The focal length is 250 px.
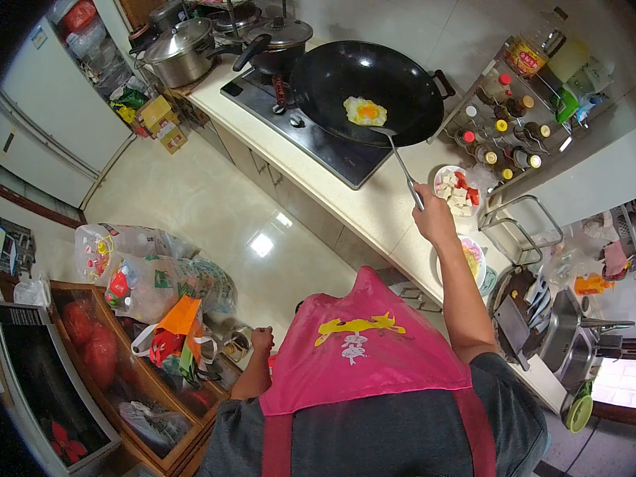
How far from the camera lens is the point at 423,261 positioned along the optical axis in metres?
0.696

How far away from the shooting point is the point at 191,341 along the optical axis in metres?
0.783

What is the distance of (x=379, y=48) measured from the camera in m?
0.653

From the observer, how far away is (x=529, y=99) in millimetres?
336

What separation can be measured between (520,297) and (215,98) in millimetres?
1397

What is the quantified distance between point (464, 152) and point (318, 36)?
0.789m

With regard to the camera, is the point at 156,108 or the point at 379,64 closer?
the point at 379,64

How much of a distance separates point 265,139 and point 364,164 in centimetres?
34.8

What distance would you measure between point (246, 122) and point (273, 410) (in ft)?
2.840

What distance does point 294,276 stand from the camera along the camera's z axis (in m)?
1.508

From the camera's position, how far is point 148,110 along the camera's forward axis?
132.4cm

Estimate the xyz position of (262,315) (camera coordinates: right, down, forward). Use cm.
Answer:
(-35.1, 47.5, 144.2)

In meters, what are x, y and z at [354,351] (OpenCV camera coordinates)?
(0.045, 0.147, 0.290)

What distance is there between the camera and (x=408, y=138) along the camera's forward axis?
698mm

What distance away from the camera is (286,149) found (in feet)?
2.511

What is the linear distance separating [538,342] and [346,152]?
3.438 ft

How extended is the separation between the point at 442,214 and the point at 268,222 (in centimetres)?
131.3

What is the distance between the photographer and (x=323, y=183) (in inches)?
29.12

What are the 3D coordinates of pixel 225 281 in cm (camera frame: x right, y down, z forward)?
(-55.3, 24.9, 137.3)
